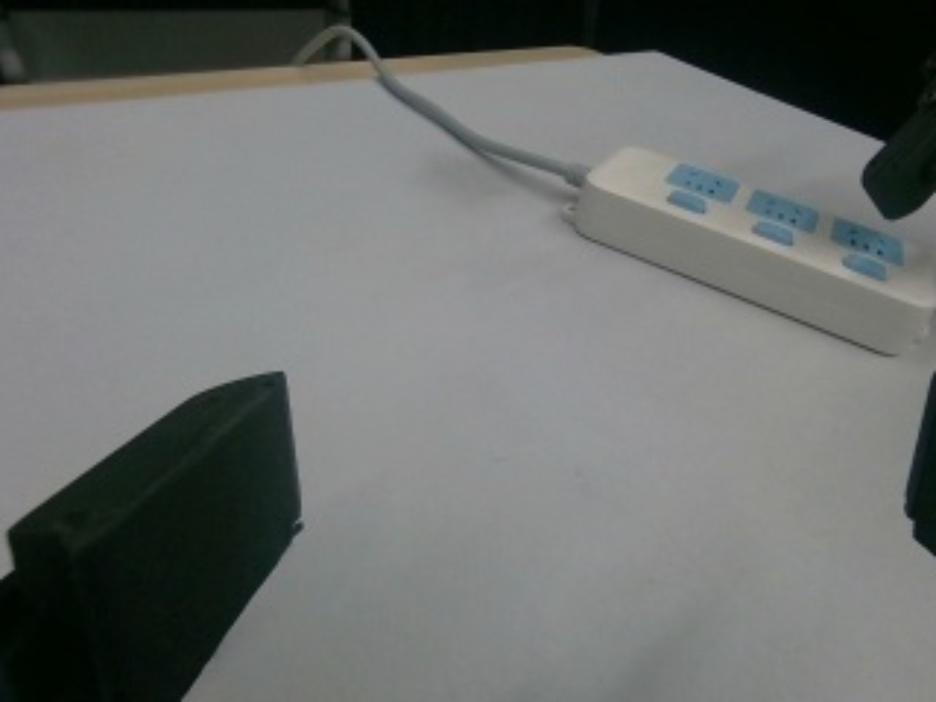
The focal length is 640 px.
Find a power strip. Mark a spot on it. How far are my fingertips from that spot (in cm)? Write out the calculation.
Where the fingertips would meet: at (598, 393), depth ≈ 11.4 cm
Power strip: at (808, 264), depth ≈ 27.6 cm
Forward = object depth − fingertip depth = 27.6 − 11.4 = 16.2 cm
Right of the fingertips ≈ 10.6 cm
Down from the fingertips ≈ -4.5 cm
Straight-line distance = √(forward² + right² + down²) = √(16.2² + 10.6² + (-4.5)²) = 19.9 cm
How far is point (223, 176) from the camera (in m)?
0.304
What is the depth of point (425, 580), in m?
0.161
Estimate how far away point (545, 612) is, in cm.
16.0
